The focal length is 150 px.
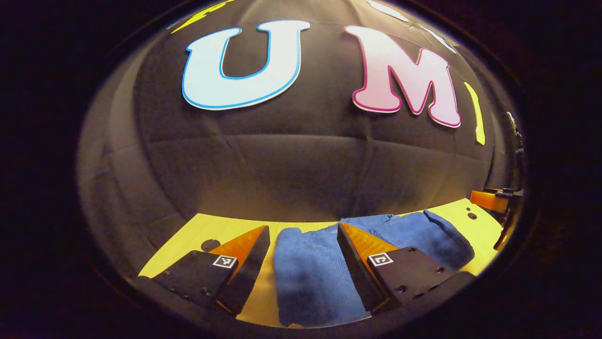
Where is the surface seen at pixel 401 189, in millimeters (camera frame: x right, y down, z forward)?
(271, 47, 335)

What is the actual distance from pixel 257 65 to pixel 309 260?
1.431 ft

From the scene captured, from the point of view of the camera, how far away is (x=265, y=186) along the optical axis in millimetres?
330

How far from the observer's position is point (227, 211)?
368mm

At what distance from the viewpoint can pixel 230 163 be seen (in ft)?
1.00

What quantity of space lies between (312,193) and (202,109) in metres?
0.34

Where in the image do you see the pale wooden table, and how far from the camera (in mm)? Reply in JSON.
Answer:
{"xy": [221, 231], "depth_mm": 350}

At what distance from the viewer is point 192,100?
23.4 centimetres

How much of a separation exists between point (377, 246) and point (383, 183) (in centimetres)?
28.1

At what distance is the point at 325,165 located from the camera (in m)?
0.31

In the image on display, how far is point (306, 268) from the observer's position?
0.728 ft

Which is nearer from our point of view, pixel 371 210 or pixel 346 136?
pixel 346 136

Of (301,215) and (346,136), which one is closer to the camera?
(346,136)

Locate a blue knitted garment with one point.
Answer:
(306, 275)

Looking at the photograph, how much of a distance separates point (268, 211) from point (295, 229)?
0.08 meters

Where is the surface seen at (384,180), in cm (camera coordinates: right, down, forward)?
(20.4, 1.8, 32.5)

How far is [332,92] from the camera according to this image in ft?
0.78

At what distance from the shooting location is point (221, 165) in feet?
1.00
